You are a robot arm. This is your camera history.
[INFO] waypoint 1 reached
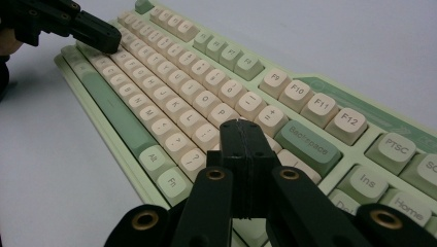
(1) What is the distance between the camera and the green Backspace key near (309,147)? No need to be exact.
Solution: ~0.13 meters
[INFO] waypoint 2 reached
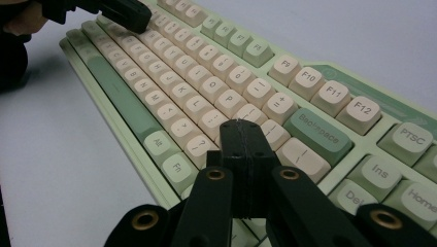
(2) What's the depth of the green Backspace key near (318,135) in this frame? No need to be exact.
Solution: ~0.13 meters
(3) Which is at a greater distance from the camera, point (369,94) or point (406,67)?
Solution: point (406,67)
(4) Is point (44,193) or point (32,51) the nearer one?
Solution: point (44,193)
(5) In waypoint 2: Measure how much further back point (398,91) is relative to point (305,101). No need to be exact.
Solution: ~0.03 meters
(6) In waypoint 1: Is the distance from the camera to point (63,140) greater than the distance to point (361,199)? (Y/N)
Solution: Y
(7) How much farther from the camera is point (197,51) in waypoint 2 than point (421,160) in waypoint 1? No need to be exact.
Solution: 0.08 meters
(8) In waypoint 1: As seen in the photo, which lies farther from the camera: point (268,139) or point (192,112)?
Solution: point (192,112)
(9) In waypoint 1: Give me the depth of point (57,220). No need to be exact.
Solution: ~0.16 meters
